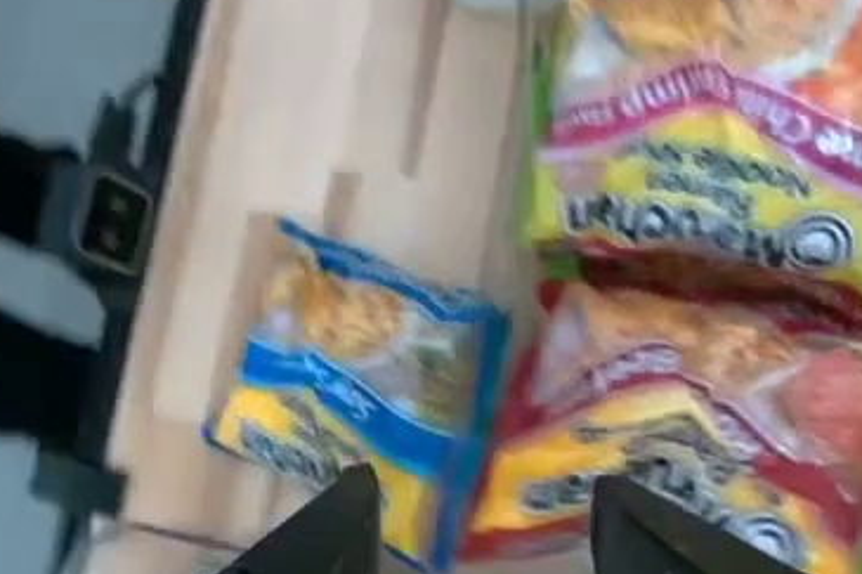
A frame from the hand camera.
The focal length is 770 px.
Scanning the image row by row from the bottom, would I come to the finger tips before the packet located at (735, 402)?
Yes

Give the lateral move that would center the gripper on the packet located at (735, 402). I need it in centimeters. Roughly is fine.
Right 8 centimeters

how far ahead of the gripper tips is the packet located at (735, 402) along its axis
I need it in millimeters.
108 millimeters

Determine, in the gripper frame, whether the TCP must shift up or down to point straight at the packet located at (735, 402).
Down

